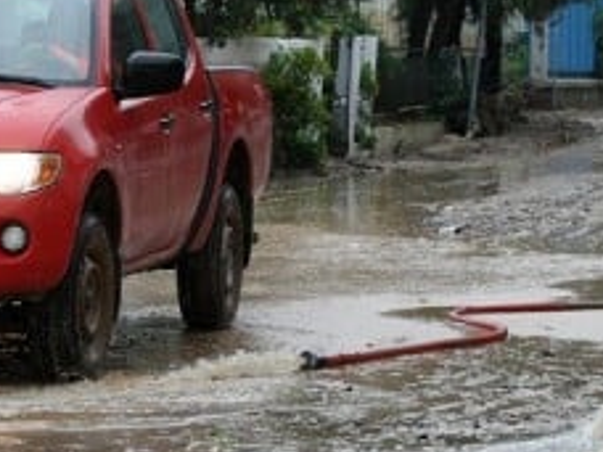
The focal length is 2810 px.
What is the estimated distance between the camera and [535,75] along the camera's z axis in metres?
57.1

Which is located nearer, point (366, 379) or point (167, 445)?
point (167, 445)

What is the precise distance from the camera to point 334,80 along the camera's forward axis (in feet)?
104

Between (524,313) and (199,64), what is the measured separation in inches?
92.2

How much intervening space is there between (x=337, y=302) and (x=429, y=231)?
19.5ft

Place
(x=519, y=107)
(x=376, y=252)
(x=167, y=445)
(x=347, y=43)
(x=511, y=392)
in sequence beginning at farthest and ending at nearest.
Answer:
(x=519, y=107), (x=347, y=43), (x=376, y=252), (x=511, y=392), (x=167, y=445)

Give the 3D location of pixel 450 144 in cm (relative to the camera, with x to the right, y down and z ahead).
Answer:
(197, -108, 3723)

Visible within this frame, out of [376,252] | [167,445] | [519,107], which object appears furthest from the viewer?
[519,107]

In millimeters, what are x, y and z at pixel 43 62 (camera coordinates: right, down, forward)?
(-1102, -701, 12006)

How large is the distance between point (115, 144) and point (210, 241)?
1952 millimetres

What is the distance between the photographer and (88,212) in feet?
37.7

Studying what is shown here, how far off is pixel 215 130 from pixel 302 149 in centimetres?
1515

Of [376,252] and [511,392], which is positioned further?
[376,252]

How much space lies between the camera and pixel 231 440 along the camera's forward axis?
392 inches

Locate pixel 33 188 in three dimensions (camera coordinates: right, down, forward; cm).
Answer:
(-105, -15, 1099)

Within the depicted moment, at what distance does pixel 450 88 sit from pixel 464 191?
44.6ft

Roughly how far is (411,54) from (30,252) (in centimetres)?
2784

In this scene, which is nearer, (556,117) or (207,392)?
(207,392)

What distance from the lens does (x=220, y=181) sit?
13567mm

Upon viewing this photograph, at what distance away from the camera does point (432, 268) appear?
1765cm

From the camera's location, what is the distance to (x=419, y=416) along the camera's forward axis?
10791mm

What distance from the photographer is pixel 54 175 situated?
11.1 meters

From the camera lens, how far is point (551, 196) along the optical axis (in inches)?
992
